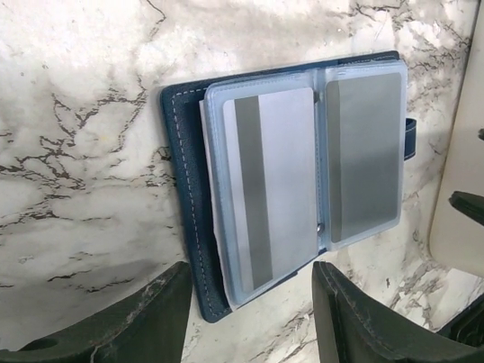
> Would the card holder located at [307, 126] remain out ahead of the end effector after it moves 6.3 inches forward? Format: JSON
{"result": false}
> gripper to the card holder located at [307, 126]: go left or go right? Format: JSON
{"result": "right"}
